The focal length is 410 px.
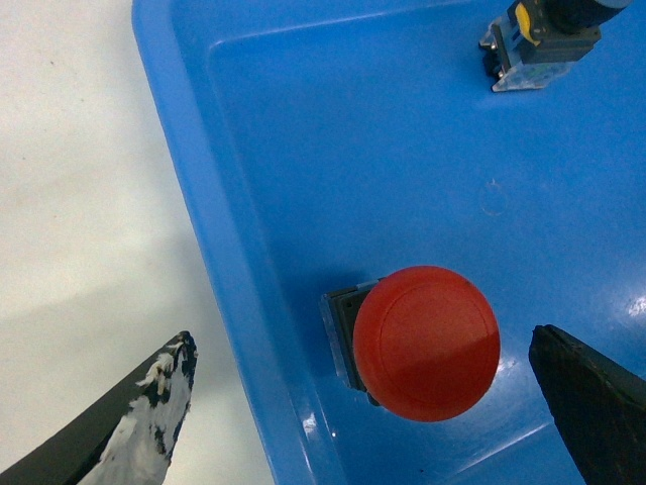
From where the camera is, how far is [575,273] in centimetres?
20.2

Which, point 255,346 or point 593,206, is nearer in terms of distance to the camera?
point 255,346

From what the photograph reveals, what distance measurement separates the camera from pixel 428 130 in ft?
0.641

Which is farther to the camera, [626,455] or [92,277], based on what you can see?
[92,277]

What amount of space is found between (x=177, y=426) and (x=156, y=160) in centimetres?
11.5

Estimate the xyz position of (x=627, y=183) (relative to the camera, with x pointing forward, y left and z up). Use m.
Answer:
(0.219, -0.159, 0.039)

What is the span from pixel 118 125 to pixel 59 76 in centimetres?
3.1

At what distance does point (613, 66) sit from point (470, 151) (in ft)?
0.365

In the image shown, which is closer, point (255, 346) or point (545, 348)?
point (545, 348)

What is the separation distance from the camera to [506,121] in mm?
206

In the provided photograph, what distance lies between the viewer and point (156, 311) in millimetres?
158

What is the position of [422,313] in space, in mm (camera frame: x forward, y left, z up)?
(100, -22, -14)

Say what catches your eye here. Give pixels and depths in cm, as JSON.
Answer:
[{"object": "red button", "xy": [426, 342], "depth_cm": 9.9}, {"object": "shallow blue tray", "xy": [180, 153], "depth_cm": 14.1}]

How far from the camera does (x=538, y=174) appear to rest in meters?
0.206

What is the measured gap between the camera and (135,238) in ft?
0.529

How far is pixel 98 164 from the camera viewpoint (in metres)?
0.163

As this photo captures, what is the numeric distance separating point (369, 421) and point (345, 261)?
0.219ft

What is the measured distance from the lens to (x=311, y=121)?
0.183 meters
